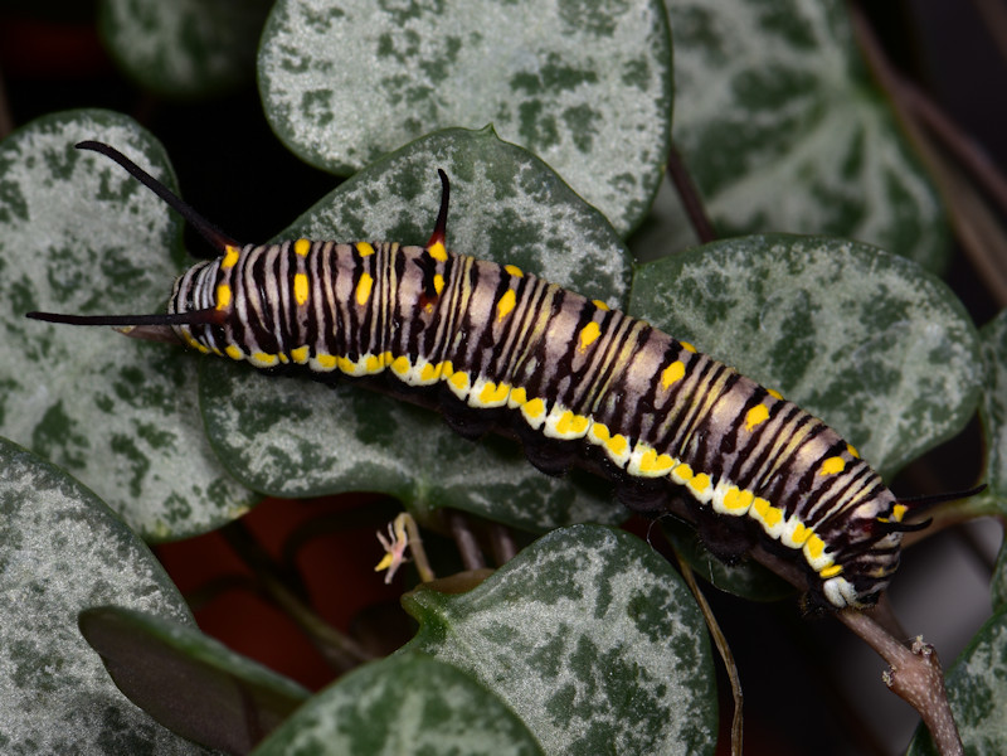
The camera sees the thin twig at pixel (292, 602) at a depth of 8.4 centimeters.
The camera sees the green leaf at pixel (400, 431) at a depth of 7.4 centimeters.
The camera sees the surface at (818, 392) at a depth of 7.6 centimeters.
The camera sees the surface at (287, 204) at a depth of 9.4 centimeters.
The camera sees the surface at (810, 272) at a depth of 7.5 centimeters.
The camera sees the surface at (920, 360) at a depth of 7.6 centimeters.
